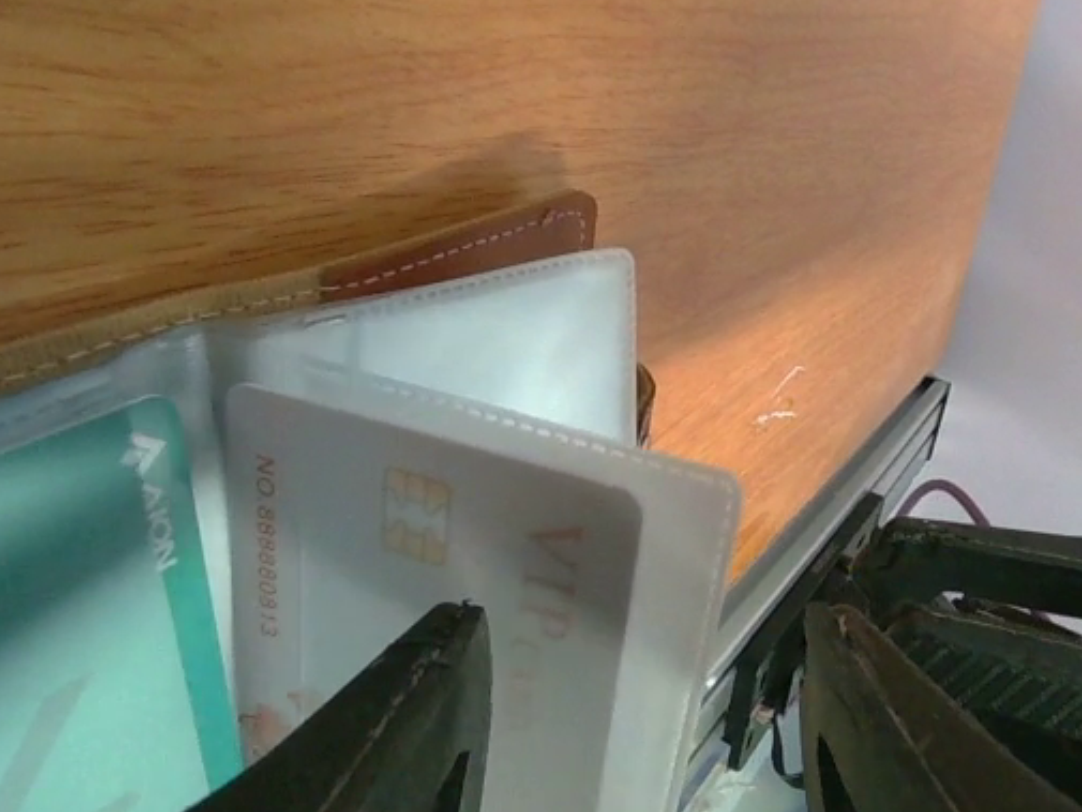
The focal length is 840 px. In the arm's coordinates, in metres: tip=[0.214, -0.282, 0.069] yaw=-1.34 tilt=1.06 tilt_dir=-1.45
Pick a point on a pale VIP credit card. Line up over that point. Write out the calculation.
Pale VIP credit card: at (369, 521)
Where the gripper would land: (639, 647)
Offset right in the picture ≈ -0.006 m
Offset up in the picture ≈ 0.009 m
Picture right, in the arm's axes = (cos(yaw), sin(yaw)) = (cos(-1.34), sin(-1.34)) = (0.229, -0.973)
Picture up, in the arm's axes = (-sin(yaw), cos(yaw)) = (0.973, 0.229)
Move = offset right × picture right + offset up × picture up = -0.006 × (0.229, -0.973) + 0.009 × (0.973, 0.229) = (0.007, 0.008) m
Goal = tip + move = (0.214, -0.282) + (0.007, 0.008) = (0.221, -0.274) m
Length of the move = √(0.007² + 0.008²) = 0.011 m
Lined up before the move (within 0.02 m)? 0.011 < 0.02, so yes
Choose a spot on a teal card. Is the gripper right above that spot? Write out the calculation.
Teal card: at (97, 712)
Where the gripper would land: (639, 647)
Offset right in the picture ≈ -0.035 m
Offset up in the picture ≈ -0.005 m
Picture right, in the arm's axes = (cos(yaw), sin(yaw)) = (cos(-1.34), sin(-1.34)) = (0.229, -0.973)
Picture up, in the arm's axes = (-sin(yaw), cos(yaw)) = (0.973, 0.229)
Move = offset right × picture right + offset up × picture up = -0.035 × (0.229, -0.973) + (-0.005) × (0.973, 0.229) = (-0.013, 0.033) m
Goal = tip + move = (0.214, -0.282) + (-0.013, 0.033) = (0.201, -0.249) m
Length of the move = √((-0.013)² + 0.033²) = 0.035 m
Lined up (within 0.02 m)? 0.035 ≥ 0.02, so no
